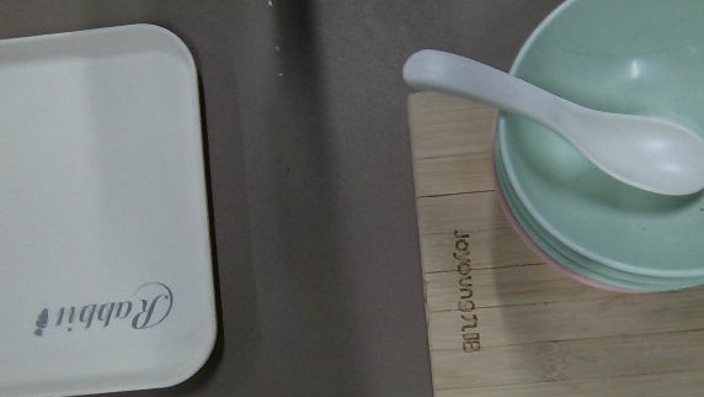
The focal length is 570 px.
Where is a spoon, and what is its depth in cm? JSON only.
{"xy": [579, 115], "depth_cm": 26.3}
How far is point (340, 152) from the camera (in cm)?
35.2
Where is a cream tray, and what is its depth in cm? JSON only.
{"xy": [100, 213], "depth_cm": 35.6}
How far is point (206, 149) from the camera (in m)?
0.357
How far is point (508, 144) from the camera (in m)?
0.252
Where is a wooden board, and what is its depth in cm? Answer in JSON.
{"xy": [579, 386], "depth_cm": 33.1}
